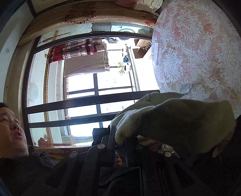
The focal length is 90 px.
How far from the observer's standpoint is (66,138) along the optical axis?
2109mm

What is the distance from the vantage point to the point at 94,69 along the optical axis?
189.7 cm

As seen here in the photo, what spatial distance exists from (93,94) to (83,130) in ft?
3.49

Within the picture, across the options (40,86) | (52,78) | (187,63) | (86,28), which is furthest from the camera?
(52,78)

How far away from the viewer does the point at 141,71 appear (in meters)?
2.33

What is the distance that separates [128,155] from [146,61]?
228.1cm

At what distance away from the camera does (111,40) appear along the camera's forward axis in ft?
5.49

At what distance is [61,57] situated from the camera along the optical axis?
50.38 inches

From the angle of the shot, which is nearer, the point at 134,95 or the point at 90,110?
the point at 134,95

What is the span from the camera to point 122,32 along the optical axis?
1049 millimetres

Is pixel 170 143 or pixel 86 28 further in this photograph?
pixel 86 28

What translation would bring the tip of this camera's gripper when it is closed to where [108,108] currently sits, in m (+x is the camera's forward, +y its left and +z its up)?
(2.564, 0.312, -0.097)

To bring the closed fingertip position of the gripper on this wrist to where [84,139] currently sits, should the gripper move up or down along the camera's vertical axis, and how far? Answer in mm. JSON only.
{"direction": "down", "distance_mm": 906}

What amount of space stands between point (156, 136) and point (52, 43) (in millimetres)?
1537

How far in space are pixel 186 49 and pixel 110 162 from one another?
0.54 m

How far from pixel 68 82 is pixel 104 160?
9.580 ft

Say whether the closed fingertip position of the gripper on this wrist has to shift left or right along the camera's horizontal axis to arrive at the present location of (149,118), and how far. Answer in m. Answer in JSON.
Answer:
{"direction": "right", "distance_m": 0.033}

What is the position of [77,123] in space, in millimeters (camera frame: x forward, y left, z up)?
(888, 430, -195)

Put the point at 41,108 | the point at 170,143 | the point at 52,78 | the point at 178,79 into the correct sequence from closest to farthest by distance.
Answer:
the point at 170,143, the point at 178,79, the point at 41,108, the point at 52,78

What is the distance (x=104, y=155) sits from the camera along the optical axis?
0.07 m

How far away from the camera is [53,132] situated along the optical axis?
1901 millimetres

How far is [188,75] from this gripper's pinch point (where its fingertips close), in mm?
457

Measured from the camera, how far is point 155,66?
63.8 cm

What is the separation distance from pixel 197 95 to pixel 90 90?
2.62 meters

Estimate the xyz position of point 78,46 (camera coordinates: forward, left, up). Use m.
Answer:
(1.309, 0.719, 1.023)

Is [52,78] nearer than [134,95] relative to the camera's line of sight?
No

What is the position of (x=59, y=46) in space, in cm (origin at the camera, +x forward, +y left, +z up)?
(122.2, 113.2, 109.6)
